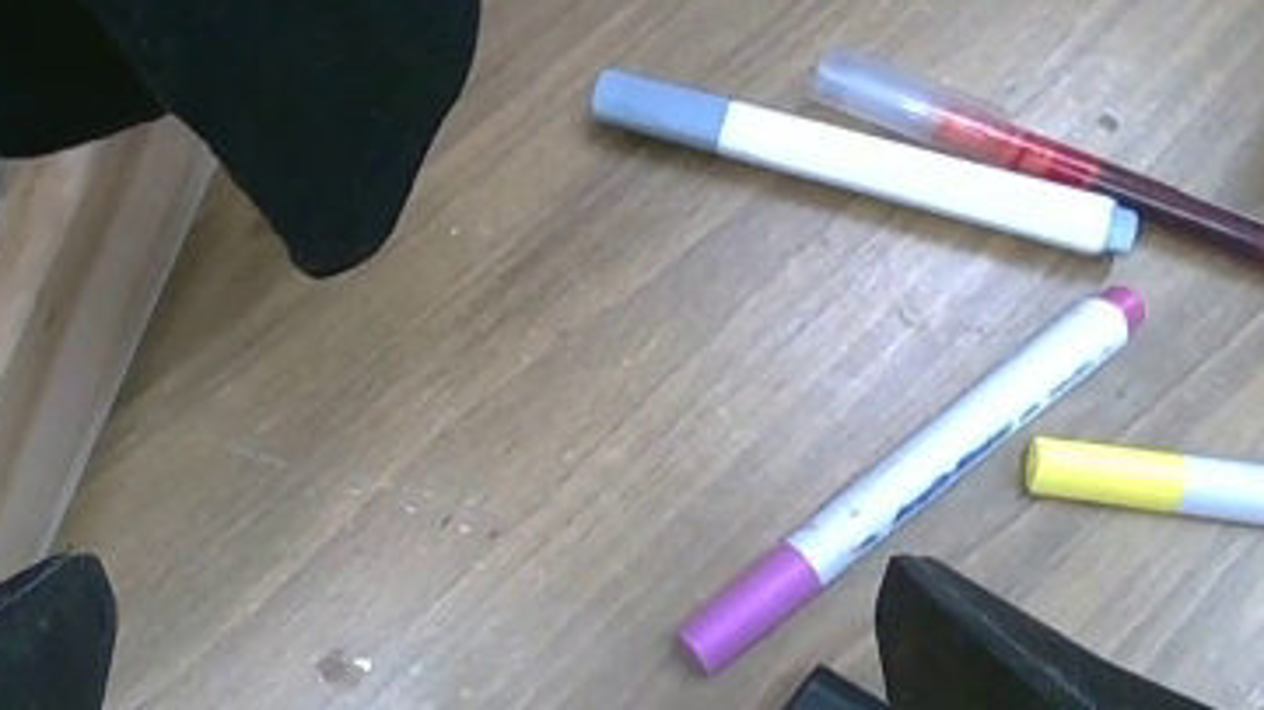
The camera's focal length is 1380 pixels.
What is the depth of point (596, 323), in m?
0.310
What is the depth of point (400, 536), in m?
0.303
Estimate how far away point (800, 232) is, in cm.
31.1
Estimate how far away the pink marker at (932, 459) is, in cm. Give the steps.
Actual size ≈ 12.2 cm
Edges: (691, 656), (1136, 294)
Apparent size = √((1136 − 691)² + (656 − 294)²) = 574 px
Depth = focal length × actual size / apparent size = 1380 × 12.2 / 574 = 29.3 cm
